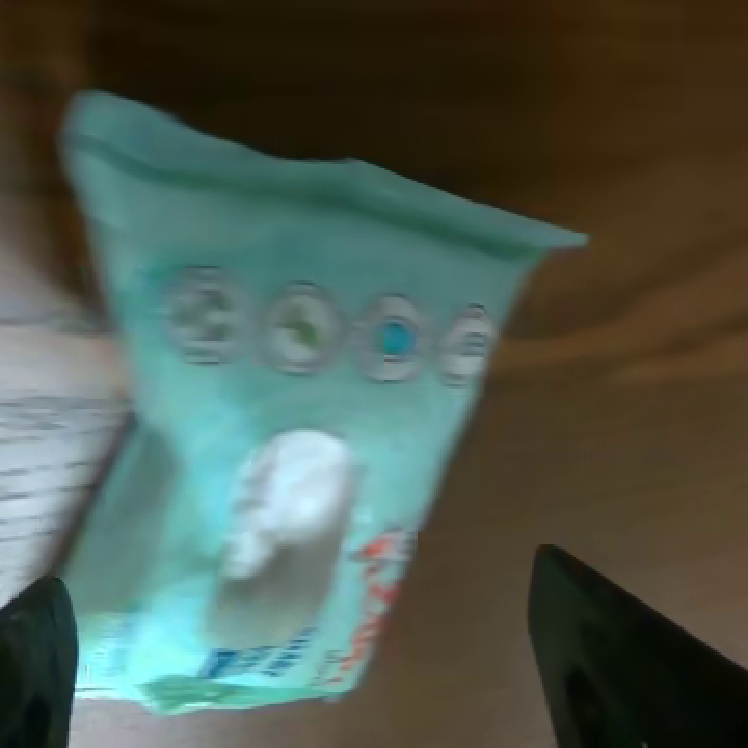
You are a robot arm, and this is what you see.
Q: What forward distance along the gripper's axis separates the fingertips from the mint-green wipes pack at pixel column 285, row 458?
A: 0.019 m
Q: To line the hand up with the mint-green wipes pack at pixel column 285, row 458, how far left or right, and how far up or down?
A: 0.001 m to the right, 0.015 m up
